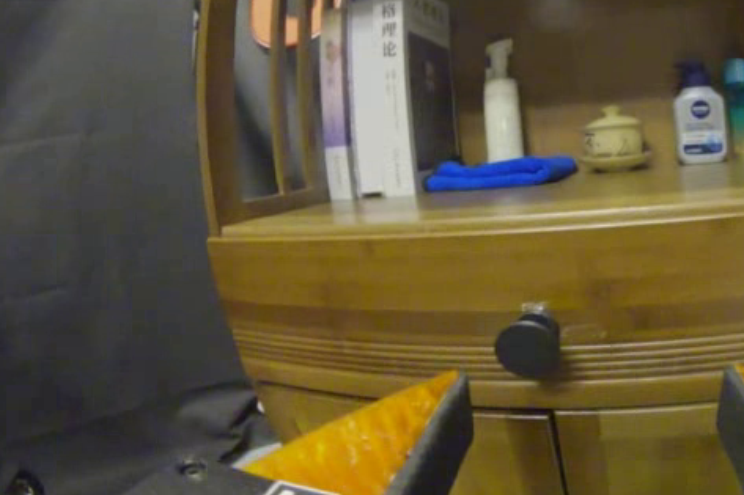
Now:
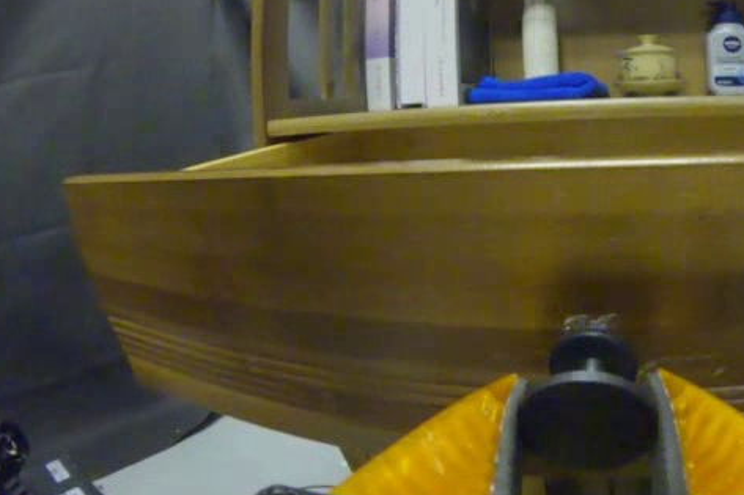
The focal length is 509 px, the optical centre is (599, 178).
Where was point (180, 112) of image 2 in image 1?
[171, 176]
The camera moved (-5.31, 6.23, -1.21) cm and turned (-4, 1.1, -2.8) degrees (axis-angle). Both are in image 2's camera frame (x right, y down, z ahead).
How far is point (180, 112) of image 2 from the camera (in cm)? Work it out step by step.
In image 1: (171, 176)
Lens distortion: too large to triangulate
Depth by eye ≈ 87.8 cm
